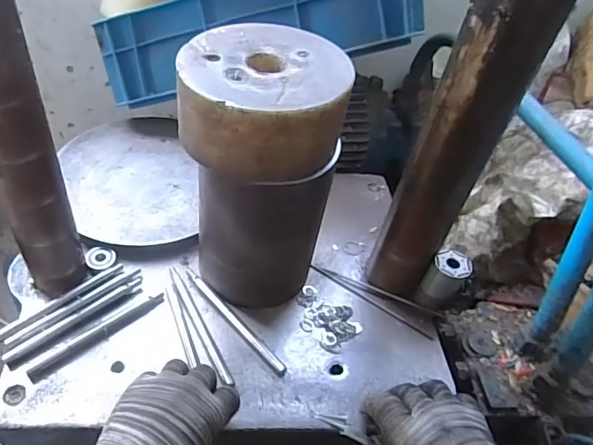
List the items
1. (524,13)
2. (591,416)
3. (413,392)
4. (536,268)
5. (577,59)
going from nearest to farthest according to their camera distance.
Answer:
(524,13) → (413,392) → (591,416) → (536,268) → (577,59)

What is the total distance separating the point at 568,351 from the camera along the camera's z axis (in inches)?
23.06

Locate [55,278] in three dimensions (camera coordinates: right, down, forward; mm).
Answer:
(-272, 63, 517)

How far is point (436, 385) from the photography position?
45.3cm

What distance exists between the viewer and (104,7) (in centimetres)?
80.3

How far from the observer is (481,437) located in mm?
419

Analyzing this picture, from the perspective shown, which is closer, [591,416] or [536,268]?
[591,416]

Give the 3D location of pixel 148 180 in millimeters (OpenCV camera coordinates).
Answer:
(-204, -56, 653)

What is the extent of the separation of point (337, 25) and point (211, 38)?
0.282 metres

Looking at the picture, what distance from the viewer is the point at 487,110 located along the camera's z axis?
17.12 inches

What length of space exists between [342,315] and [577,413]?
30.6cm

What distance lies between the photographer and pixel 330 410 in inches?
18.98

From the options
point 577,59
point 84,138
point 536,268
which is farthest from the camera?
point 577,59

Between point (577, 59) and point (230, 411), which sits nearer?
point (230, 411)

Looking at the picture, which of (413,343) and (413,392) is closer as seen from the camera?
(413,392)

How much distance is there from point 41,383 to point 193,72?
1.091ft

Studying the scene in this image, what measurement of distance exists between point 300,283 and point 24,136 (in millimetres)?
327

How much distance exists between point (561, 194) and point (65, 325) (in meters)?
0.626

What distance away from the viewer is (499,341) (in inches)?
26.58

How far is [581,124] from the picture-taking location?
2.545 ft

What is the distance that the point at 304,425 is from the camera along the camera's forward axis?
0.463m

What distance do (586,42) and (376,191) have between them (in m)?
0.485

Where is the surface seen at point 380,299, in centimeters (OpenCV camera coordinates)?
(9.2, 9.1, 58.8)
